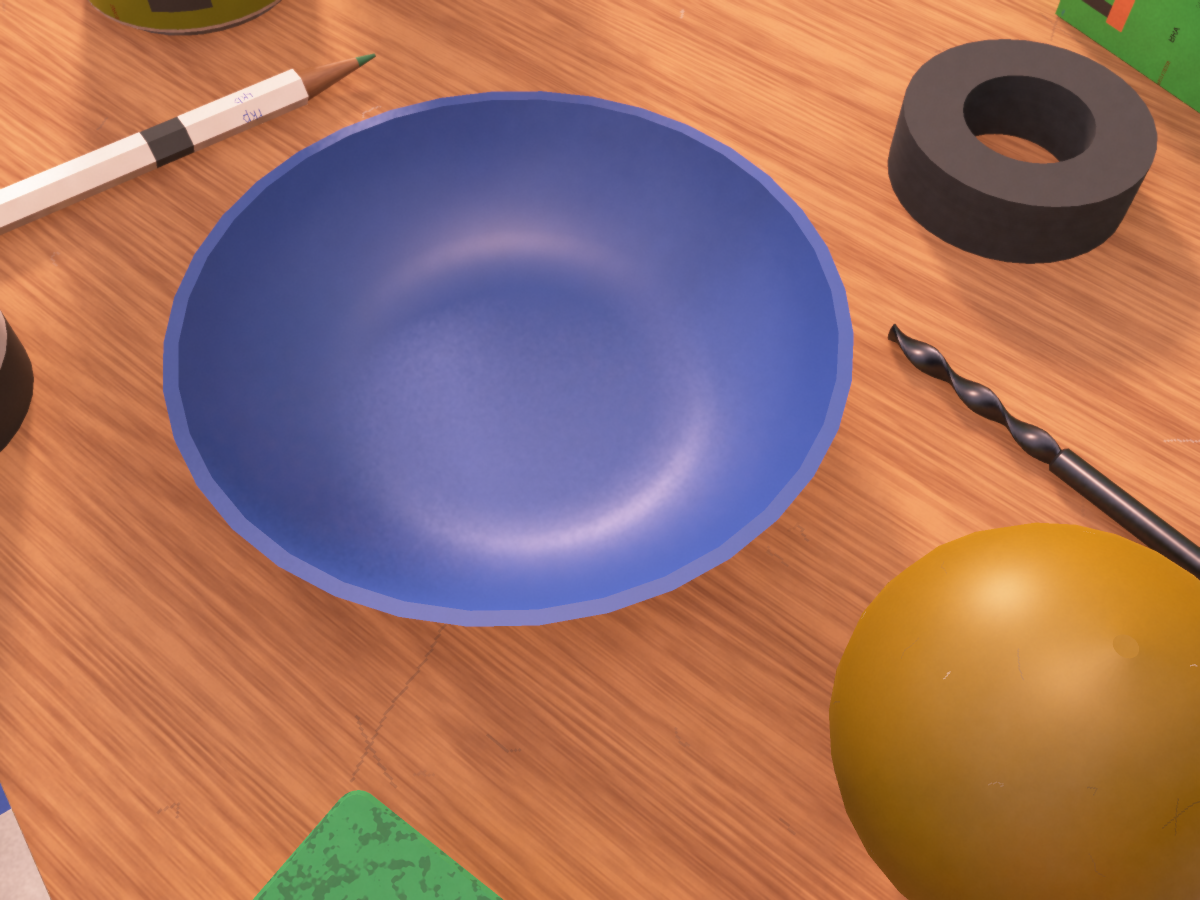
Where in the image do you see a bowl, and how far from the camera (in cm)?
[508, 358], 26.3 cm

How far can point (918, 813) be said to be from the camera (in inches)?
6.47

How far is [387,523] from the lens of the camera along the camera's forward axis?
0.236 meters

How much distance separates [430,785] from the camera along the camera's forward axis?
21.4cm

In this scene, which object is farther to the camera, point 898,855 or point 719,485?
point 719,485

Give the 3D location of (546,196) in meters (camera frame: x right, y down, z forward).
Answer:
(-0.013, -0.061, 0.281)

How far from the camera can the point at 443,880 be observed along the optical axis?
0.168m

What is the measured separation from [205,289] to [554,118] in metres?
0.090

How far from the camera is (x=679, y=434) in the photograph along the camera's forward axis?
252 millimetres

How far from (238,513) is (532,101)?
0.123 meters

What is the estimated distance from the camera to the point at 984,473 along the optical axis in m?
0.252

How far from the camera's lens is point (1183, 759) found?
15.2 cm

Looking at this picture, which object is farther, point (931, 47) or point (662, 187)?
point (931, 47)

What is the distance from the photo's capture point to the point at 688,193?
27.2 centimetres

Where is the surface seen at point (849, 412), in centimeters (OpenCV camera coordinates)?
(5.5, -0.8, 26.1)

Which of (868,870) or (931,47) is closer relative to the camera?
(868,870)

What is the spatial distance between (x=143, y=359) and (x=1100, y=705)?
0.692 feet

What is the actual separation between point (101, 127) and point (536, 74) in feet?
0.382
